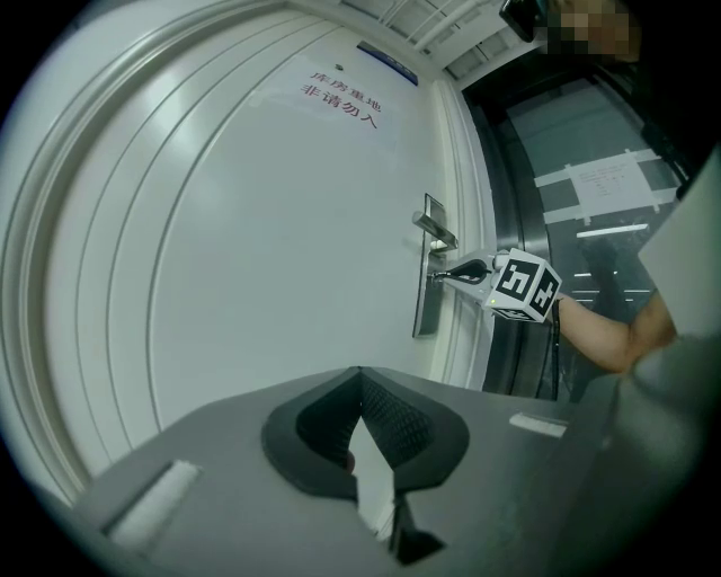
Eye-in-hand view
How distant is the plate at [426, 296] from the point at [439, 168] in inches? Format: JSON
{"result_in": 14.9}

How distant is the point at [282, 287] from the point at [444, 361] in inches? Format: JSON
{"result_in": 14.4}

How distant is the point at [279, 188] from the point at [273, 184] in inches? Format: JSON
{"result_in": 0.5}

